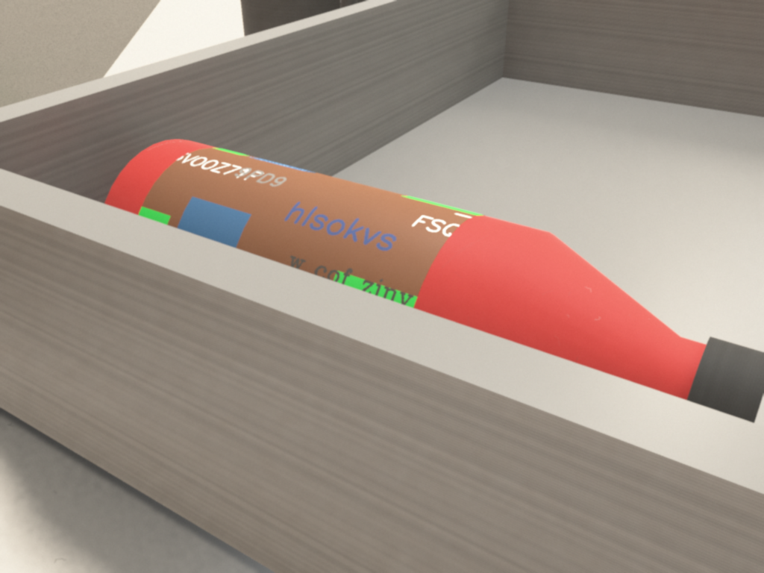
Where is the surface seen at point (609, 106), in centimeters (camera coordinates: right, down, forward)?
(14.0, -11.1, 43.0)

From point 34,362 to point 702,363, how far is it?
0.521ft

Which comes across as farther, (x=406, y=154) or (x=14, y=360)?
(x=406, y=154)

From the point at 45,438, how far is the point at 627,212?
24.2 centimetres

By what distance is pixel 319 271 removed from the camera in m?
0.17

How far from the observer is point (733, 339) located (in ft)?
0.74

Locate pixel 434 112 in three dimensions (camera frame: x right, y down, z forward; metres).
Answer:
(0.031, -0.104, 0.415)

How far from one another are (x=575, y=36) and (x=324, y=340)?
1.311 ft

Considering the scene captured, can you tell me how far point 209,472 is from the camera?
0.15m

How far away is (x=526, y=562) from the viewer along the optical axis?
0.11 meters

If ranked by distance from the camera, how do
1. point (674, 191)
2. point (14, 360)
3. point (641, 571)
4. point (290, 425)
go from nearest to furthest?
1. point (641, 571)
2. point (290, 425)
3. point (14, 360)
4. point (674, 191)

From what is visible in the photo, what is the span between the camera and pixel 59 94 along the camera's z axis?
8.54 inches

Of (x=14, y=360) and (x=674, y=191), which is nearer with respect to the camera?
(x=14, y=360)

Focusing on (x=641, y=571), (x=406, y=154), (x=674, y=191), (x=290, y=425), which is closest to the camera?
(x=641, y=571)

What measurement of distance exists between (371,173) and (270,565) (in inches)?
8.76

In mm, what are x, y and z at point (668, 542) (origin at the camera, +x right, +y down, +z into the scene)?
(38, 34, 92)

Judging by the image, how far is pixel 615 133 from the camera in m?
0.39

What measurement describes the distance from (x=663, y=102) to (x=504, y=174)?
0.16 metres

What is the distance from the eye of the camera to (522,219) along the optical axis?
300mm

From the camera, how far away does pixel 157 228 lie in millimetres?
139

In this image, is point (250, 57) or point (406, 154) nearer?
point (250, 57)

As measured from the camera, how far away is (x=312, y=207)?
7.21 inches

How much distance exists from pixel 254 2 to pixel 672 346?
37.5cm
